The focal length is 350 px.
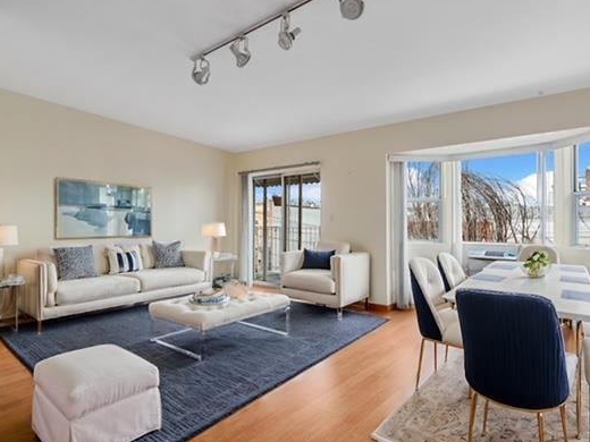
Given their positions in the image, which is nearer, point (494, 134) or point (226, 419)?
point (226, 419)

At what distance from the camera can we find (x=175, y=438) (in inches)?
78.4

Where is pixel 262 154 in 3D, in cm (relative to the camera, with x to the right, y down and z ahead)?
(-56, -119, 626)

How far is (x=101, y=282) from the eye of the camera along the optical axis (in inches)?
169

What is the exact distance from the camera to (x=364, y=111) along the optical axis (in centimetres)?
430

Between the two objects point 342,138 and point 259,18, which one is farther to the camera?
point 342,138

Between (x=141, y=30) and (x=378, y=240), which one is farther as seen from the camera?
(x=378, y=240)

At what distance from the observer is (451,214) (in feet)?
15.5

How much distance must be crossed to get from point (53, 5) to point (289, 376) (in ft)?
10.4

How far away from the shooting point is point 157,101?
4.36m

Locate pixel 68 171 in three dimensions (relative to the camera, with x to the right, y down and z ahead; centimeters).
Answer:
(-291, -64, 476)

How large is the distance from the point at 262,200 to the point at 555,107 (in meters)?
4.69

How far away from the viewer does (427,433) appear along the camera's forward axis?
1932 millimetres

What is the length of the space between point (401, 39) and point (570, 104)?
2.07 metres

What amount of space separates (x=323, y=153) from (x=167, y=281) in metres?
2.90

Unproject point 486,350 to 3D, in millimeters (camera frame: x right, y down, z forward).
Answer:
(888, 601, 1560)

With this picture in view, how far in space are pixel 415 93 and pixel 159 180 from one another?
13.3 ft

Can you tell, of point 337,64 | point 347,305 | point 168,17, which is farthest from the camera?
point 347,305

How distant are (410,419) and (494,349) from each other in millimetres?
847

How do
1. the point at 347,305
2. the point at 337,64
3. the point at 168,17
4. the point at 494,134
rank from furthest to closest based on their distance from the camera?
1. the point at 347,305
2. the point at 494,134
3. the point at 337,64
4. the point at 168,17

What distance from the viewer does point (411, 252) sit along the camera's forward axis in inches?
194

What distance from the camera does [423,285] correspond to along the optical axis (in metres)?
2.32

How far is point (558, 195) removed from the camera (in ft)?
12.6
